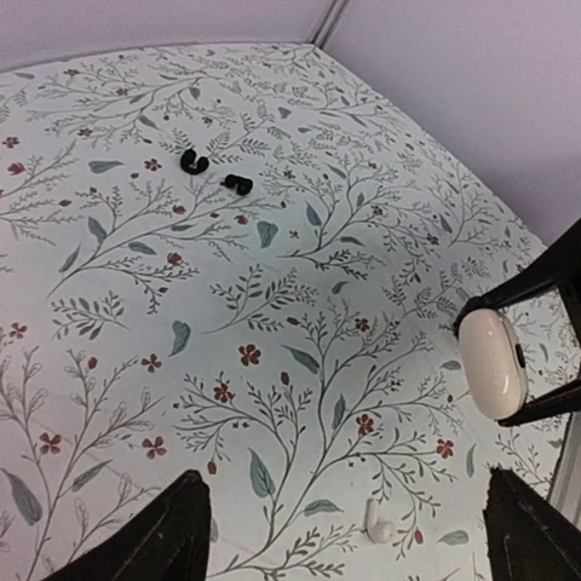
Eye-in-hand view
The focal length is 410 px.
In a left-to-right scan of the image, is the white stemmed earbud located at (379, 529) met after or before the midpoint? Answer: after
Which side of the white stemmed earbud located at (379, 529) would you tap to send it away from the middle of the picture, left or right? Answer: left
